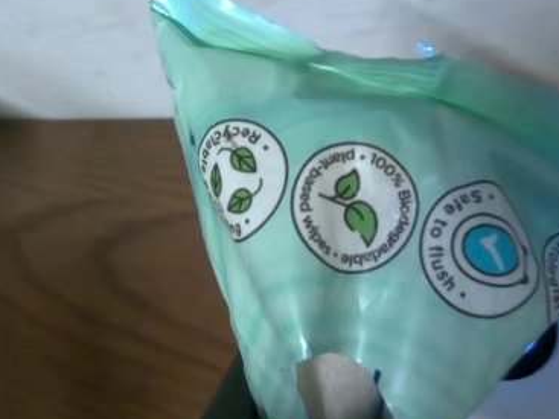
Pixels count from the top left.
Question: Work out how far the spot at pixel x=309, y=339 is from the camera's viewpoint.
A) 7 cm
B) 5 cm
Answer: A

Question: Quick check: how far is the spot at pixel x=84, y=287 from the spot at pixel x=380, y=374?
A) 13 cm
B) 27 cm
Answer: B

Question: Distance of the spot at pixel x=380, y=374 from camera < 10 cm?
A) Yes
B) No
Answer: A

